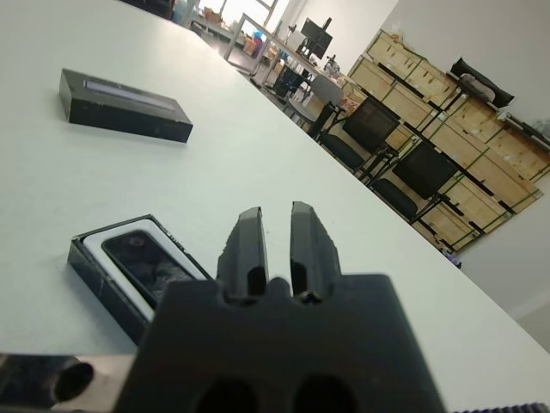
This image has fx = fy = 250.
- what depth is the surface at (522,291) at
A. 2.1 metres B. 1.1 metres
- A
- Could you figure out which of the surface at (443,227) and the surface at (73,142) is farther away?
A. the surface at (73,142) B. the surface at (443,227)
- B
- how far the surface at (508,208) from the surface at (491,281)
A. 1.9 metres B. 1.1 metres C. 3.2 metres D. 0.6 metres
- D
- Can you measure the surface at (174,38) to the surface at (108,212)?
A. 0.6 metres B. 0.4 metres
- A
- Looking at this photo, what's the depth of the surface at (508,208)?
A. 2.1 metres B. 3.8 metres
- A
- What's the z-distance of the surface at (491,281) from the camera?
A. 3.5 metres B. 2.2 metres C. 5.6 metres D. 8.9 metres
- B
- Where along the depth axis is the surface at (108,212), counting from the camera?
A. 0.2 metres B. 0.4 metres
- A
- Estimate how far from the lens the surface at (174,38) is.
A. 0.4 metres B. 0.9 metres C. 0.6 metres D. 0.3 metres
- C
